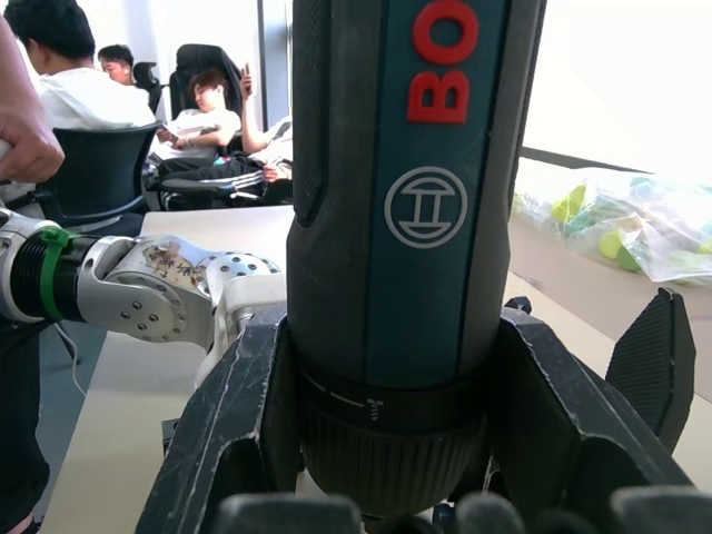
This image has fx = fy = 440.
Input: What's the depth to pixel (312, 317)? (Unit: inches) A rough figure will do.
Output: ~3 in.
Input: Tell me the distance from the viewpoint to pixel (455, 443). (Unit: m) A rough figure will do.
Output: ~0.08 m.
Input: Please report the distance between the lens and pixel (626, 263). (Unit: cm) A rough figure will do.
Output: ~50 cm.
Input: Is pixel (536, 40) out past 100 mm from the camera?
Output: Nope.
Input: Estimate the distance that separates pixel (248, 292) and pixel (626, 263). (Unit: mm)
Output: ~459 mm.
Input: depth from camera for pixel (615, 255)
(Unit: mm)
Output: ~509 mm.
